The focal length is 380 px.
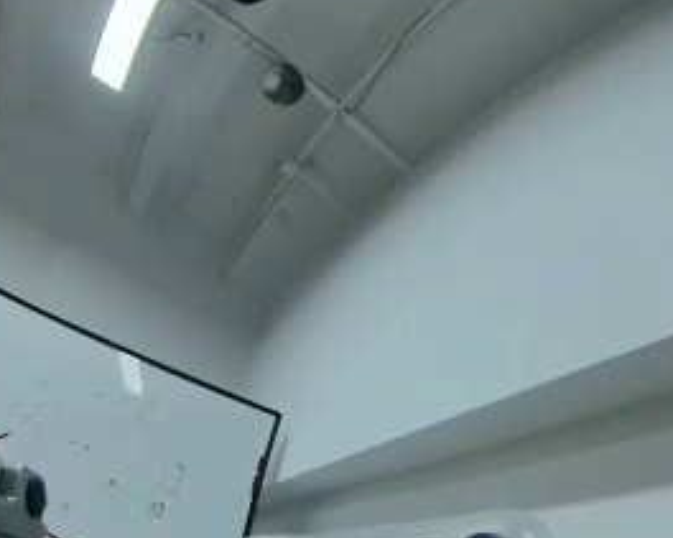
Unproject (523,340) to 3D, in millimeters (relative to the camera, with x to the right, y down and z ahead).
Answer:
(312, 107, 594)

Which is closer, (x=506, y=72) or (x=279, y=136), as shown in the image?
(x=506, y=72)

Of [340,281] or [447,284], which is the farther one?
[340,281]

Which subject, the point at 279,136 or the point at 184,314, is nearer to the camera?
the point at 279,136

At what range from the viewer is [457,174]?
139.6 centimetres

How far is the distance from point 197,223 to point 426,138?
5.909ft

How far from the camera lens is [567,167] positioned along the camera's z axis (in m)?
0.832

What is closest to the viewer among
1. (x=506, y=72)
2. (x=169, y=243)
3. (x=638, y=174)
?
(x=638, y=174)

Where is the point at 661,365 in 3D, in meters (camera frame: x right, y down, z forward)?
(0.439, 0.103, 0.395)

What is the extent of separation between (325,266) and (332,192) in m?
0.398

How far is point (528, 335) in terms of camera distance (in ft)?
1.941

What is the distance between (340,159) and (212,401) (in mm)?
1355

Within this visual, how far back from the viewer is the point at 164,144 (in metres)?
2.583

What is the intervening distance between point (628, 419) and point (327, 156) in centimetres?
187.5

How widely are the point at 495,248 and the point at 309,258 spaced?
1.849 metres

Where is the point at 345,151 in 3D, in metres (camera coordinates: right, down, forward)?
(0.031, -0.586, 2.054)

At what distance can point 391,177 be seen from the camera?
81.77 inches

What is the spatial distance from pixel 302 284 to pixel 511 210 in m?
1.718

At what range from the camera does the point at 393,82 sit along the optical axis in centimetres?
176.9

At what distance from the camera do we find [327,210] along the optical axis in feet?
7.677

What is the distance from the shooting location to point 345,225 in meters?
2.376

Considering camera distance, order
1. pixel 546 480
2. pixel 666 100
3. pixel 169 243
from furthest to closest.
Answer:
pixel 169 243, pixel 666 100, pixel 546 480

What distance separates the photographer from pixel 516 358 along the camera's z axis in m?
0.583
